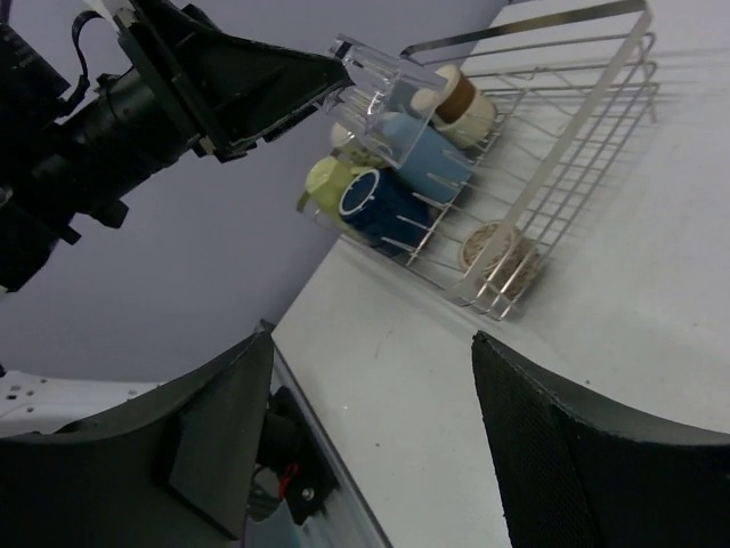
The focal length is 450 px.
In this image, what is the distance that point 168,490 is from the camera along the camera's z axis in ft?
0.26

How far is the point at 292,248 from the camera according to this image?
80.3 cm

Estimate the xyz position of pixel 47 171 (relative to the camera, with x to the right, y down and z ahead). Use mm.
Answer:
(-210, -70, 285)

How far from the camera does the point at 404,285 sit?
59.2 centimetres

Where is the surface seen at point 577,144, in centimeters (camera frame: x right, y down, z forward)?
(22.7, -15.2, 49.7)

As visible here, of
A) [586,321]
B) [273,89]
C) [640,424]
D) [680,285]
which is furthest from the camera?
[586,321]

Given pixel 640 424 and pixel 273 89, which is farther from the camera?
pixel 273 89

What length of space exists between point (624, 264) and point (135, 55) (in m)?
0.40

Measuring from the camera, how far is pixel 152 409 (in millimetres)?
84

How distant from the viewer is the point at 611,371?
0.36 m

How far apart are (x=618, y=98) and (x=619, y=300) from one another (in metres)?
0.25

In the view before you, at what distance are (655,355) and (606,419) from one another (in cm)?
31.7

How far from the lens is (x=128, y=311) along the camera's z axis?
28.21 inches

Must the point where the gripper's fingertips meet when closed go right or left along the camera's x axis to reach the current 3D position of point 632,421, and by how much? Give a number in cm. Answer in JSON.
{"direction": "right", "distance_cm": 4.5}

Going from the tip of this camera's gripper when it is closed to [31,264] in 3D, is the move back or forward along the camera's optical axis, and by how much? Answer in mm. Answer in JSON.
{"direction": "forward", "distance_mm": 148}

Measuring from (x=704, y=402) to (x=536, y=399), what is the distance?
29.0 centimetres

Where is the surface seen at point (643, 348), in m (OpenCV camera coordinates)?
(0.211, 0.053, 0.348)

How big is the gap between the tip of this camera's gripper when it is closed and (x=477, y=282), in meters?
0.25

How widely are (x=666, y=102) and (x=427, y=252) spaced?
30.2cm

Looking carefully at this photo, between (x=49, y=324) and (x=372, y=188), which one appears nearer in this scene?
(x=372, y=188)

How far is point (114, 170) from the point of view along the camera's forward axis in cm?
29.2

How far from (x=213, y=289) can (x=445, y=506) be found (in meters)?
0.53

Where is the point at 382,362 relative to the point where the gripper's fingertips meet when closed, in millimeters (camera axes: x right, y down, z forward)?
(12, 82, 403)

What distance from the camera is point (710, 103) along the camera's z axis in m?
0.41

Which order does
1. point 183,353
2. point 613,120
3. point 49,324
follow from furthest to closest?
point 183,353
point 49,324
point 613,120

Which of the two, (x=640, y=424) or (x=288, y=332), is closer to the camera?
(x=640, y=424)

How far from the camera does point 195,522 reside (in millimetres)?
90
